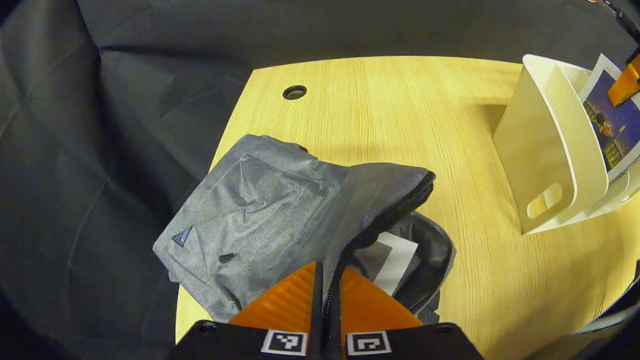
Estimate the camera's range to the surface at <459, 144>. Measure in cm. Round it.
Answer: The depth of the surface at <459, 144> is 41 cm.
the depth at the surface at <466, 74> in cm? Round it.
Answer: The camera depth at the surface at <466, 74> is 51 cm.
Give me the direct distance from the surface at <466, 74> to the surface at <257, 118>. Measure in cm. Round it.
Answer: In the real scene, the surface at <466, 74> and the surface at <257, 118> are separated by 56 cm, point to point.
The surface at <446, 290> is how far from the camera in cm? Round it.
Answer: The distance between the lens and the surface at <446, 290> is 30 cm.
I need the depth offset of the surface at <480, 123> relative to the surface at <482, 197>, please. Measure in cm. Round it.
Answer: From the camera, the surface at <480, 123> is more distant than the surface at <482, 197> by 7 cm.
